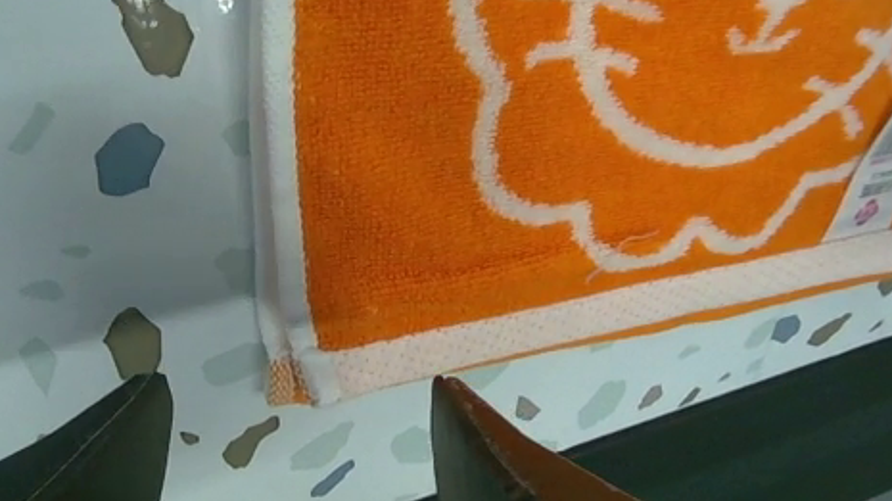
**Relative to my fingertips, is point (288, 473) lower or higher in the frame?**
Lower

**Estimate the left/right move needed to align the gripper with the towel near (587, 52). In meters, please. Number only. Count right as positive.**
0.063

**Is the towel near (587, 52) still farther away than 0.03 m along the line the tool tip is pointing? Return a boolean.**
True

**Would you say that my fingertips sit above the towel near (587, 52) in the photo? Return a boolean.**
False

